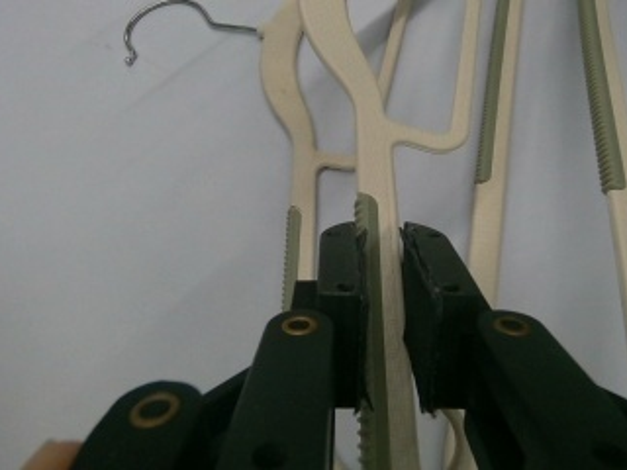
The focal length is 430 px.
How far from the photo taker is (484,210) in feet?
0.533

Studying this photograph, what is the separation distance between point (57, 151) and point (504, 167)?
209 mm

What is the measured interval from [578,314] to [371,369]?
0.108 meters

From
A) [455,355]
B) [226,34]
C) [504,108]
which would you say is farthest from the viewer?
[226,34]

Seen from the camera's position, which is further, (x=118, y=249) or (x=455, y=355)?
(x=118, y=249)

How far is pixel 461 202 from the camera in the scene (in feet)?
0.565

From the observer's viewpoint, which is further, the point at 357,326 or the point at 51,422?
the point at 51,422

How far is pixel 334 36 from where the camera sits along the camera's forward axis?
0.131 m

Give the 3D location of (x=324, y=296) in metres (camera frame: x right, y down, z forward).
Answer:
(0.002, 0.011, 0.076)

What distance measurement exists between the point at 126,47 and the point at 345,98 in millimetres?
130

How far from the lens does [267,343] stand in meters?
0.067

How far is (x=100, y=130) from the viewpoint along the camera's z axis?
0.216 meters

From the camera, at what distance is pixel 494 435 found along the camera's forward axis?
63mm

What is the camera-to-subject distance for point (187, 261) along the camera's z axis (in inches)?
7.07

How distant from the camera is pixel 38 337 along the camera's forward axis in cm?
17.5

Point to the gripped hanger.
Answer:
[381, 177]

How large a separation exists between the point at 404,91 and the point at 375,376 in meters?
0.156

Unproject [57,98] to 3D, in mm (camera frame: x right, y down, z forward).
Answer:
(-134, -72, 229)
